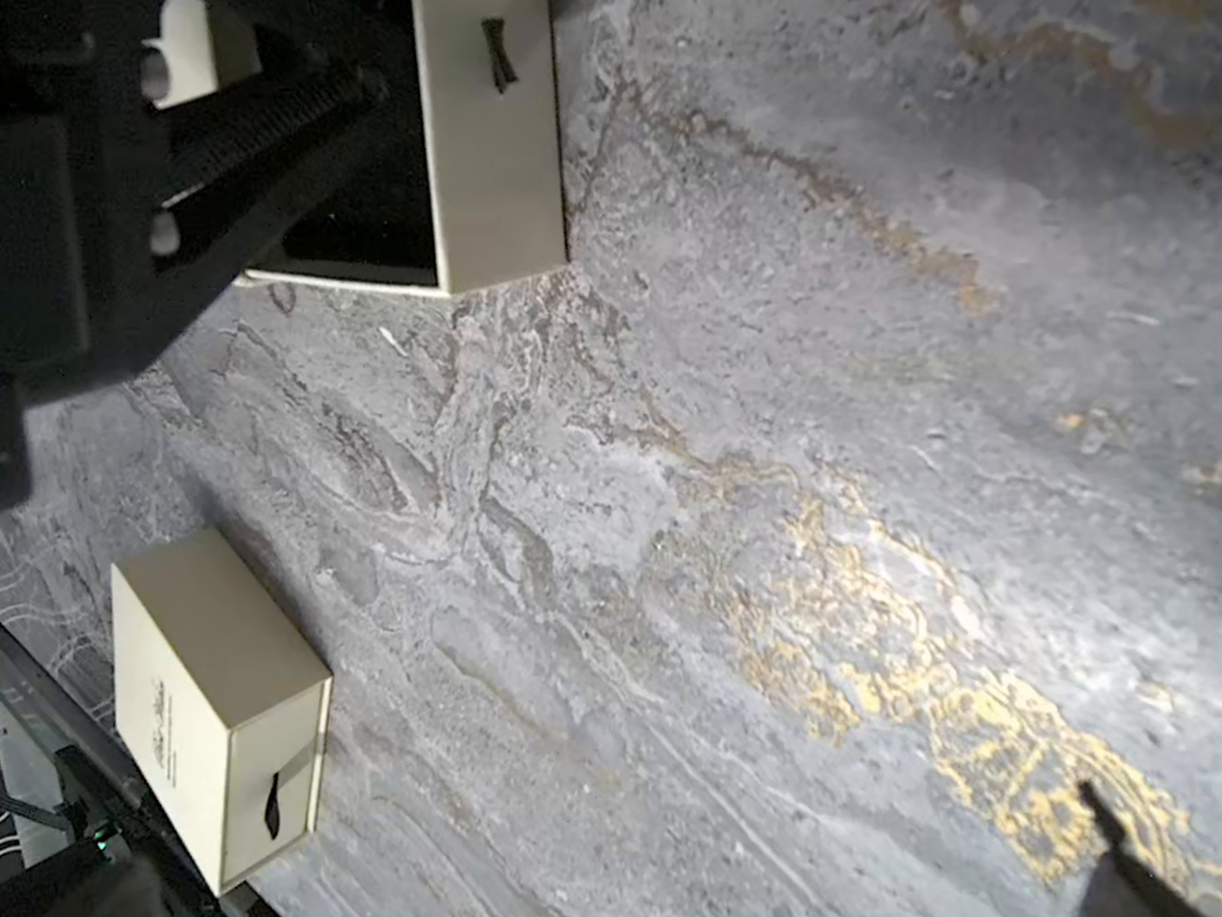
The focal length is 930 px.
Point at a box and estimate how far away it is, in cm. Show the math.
Pixel: (223, 682)
Edge pixels: (137, 556), (303, 836)
Size in the image = √((303 - 137)² + (836 - 556)²) = 326 px
Actual size ≈ 10.6 cm
Depth = focal length · actual size / size in the image = 930 · 10.6 / 326 = 30.2 cm
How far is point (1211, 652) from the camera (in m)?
0.122
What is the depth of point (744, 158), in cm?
15.4
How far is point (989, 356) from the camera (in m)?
0.133
